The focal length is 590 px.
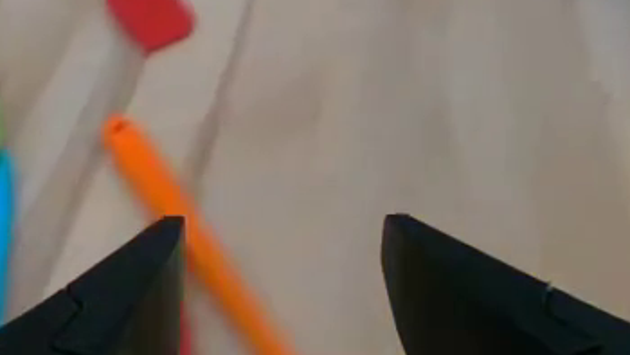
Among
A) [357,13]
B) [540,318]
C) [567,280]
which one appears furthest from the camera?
[357,13]

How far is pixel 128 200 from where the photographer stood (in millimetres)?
242

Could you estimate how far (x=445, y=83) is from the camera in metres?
0.30

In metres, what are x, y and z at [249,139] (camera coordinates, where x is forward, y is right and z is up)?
(0.269, -0.031, 0.018)

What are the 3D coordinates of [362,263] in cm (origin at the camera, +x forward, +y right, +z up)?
(23.7, 1.8, -3.4)

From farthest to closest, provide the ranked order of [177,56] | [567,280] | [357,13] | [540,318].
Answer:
1. [357,13]
2. [177,56]
3. [567,280]
4. [540,318]

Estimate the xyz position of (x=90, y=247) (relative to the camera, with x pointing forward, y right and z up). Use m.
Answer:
(0.226, -0.091, -0.029)

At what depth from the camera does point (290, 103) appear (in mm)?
286

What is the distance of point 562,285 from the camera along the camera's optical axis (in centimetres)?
24.2

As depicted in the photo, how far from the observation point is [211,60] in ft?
0.98

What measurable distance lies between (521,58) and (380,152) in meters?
0.11

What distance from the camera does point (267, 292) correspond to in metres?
0.23

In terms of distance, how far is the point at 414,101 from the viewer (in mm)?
295

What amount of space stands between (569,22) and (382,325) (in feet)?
0.73

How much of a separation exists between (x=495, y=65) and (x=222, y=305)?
0.19 meters

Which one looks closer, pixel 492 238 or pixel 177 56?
pixel 492 238

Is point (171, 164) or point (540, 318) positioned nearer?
point (540, 318)

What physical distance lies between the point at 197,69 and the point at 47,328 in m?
0.25

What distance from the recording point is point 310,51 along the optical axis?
1.018 ft

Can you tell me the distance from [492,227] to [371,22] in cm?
13.7

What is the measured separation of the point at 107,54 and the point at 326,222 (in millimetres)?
149

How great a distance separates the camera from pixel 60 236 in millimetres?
227

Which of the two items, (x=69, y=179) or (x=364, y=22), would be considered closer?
(x=69, y=179)
